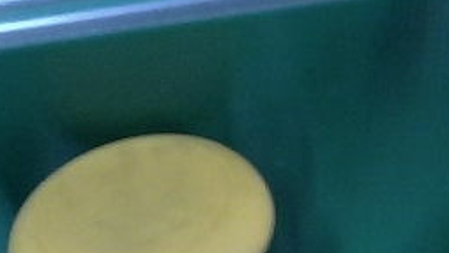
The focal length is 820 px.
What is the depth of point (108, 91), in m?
0.128
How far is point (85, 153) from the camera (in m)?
0.133
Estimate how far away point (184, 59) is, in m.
0.125
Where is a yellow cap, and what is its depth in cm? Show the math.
Position in the image: (149, 225)
Edges: (11, 232), (271, 232)
Apparent size = 271 - 11 = 260 px
True size ≈ 3.9 cm
Depth = focal length × true size / apparent size = 820 × 3.9 / 260 = 12.3 cm
